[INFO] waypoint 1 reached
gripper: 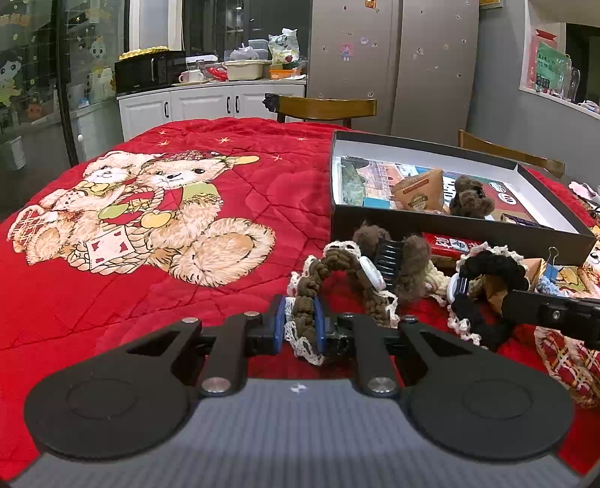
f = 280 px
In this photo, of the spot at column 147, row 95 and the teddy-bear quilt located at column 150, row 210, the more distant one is the spot at column 147, row 95.
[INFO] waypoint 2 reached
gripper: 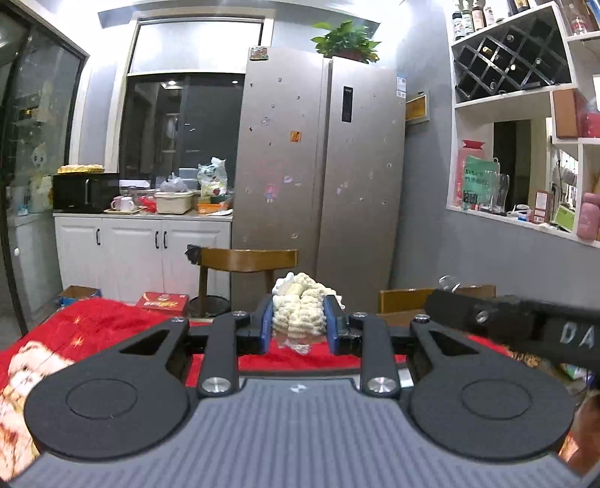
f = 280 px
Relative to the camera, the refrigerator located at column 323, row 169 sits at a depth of 1445 mm.
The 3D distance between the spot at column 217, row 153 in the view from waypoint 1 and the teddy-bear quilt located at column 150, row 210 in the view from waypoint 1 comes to 182 mm.
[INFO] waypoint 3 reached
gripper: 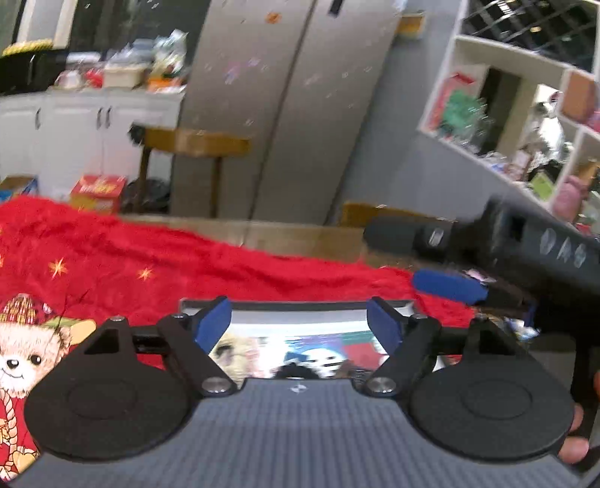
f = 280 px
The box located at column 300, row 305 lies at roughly 338 mm from the camera.
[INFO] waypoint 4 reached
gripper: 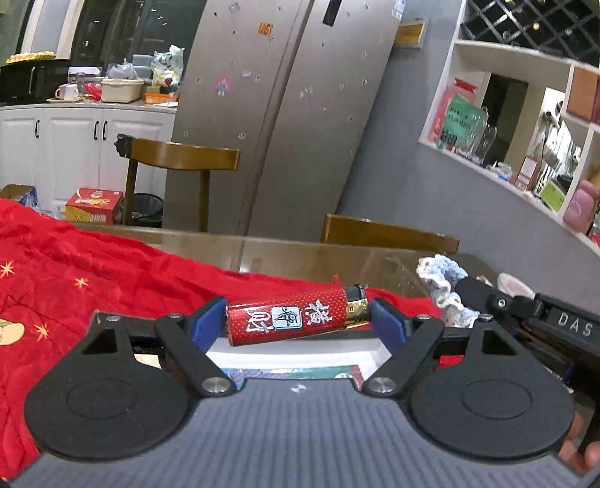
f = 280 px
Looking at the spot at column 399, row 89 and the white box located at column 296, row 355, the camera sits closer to the white box located at column 296, row 355.
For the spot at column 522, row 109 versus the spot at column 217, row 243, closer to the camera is the spot at column 217, row 243.
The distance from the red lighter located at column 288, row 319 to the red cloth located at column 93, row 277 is 296 mm.
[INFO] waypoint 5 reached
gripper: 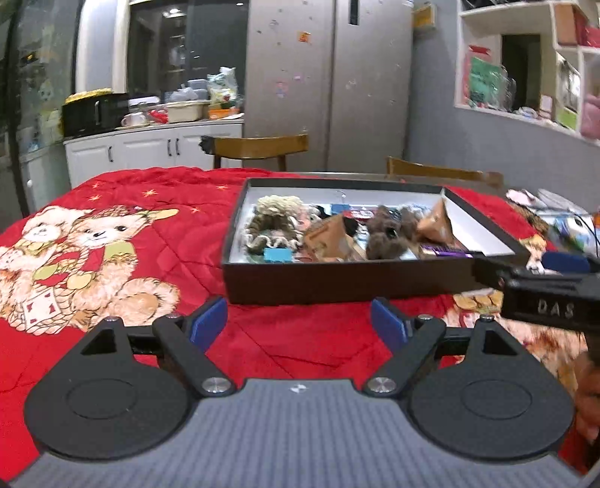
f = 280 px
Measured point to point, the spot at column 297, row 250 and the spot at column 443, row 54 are 1538 mm apart.
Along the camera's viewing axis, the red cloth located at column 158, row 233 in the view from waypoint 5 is 331 mm out.
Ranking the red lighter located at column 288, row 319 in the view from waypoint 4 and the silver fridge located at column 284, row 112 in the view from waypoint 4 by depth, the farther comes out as the silver fridge.
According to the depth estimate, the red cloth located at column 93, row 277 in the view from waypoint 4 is 280 mm from the camera.
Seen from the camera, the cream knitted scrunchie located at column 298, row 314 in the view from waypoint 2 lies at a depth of 131 mm.
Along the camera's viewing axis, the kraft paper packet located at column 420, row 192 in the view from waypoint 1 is 246 mm out.
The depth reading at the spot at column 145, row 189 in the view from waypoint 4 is 1504 mm.
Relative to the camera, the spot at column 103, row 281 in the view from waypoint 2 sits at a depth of 1641 mm.
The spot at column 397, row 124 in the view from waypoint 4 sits 1263 mm from the camera.
